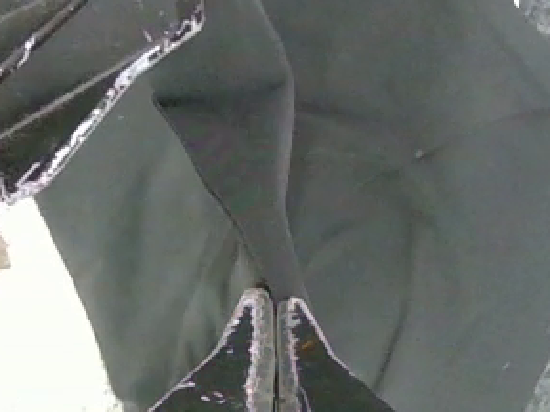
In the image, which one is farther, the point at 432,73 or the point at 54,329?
the point at 54,329

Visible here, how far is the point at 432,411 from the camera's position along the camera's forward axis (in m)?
0.25

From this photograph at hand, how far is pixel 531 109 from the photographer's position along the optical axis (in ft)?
0.76

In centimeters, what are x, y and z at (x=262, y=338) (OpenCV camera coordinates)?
(-0.2, 2.1, 11.7)

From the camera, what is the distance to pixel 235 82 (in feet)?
0.74

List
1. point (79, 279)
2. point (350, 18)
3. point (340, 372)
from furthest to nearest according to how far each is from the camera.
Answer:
point (79, 279) → point (350, 18) → point (340, 372)

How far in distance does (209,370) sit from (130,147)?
0.15 metres

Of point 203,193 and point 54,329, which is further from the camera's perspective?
point 54,329

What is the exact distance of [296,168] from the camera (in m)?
0.24

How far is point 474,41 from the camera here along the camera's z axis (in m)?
0.23

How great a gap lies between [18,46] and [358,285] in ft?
0.47

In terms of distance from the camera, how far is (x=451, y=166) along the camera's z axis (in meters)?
0.24

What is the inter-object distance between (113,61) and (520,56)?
0.427 feet

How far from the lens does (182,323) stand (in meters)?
0.25

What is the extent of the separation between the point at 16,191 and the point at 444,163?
0.14 m

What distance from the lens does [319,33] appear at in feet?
0.76

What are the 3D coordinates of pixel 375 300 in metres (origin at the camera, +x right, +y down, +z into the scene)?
(0.033, 0.031, 0.245)

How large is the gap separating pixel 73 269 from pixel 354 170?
0.331 feet

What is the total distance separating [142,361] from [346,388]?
0.564 ft

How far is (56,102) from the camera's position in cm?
15.0

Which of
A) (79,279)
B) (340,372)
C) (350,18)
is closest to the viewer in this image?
(340,372)

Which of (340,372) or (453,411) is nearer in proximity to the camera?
(340,372)

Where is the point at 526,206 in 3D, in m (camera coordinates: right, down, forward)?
(0.080, 0.000, 0.237)
